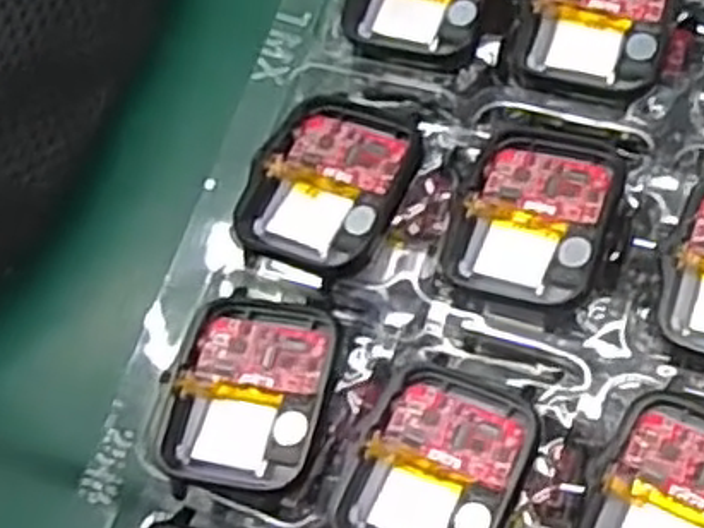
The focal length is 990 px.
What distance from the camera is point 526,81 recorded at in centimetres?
24.3

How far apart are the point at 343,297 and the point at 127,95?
0.110 m

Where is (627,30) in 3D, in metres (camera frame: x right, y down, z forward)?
(0.069, -0.058, 0.238)

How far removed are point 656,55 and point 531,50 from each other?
3.2 cm

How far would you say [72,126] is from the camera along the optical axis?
11.97 inches

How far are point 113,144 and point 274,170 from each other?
81mm

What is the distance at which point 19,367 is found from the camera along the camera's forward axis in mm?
324

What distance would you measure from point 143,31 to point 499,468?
0.175 m

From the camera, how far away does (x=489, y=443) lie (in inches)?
8.55

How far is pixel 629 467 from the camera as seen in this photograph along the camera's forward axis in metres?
0.202

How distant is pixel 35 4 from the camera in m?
0.289

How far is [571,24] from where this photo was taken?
0.243 metres

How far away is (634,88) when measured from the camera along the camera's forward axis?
0.756 ft

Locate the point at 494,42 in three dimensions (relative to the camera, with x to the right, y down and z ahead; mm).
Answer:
(36, -55, 244)

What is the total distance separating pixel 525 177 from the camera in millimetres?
235

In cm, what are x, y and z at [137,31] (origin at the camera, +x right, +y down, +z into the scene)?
(-5.9, -6.8, 31.0)
